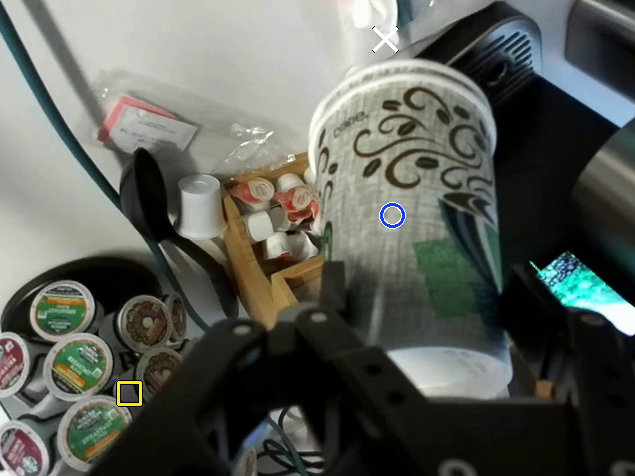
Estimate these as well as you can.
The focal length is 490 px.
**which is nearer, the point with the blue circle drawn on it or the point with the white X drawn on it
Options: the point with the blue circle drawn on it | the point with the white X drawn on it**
the point with the blue circle drawn on it

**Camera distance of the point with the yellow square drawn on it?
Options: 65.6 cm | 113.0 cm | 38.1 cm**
38.1 cm

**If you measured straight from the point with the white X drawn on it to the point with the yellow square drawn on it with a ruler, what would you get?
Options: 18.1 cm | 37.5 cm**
37.5 cm

